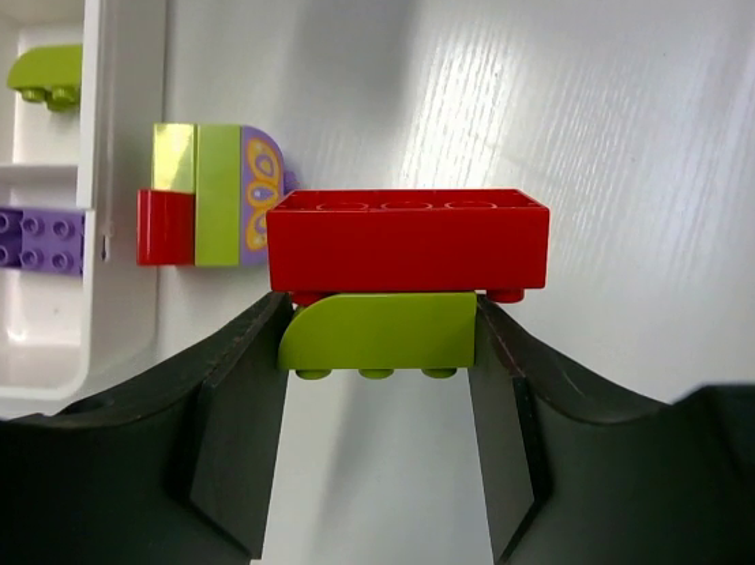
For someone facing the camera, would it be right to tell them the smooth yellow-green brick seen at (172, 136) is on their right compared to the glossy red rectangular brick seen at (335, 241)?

yes

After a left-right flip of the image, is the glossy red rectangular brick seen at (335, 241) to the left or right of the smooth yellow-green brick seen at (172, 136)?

left

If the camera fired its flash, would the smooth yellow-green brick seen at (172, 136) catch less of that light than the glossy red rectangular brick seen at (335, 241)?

yes

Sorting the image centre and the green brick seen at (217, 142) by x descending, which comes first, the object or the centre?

the centre

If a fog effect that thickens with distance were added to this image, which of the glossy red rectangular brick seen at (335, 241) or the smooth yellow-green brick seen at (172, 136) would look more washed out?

the smooth yellow-green brick

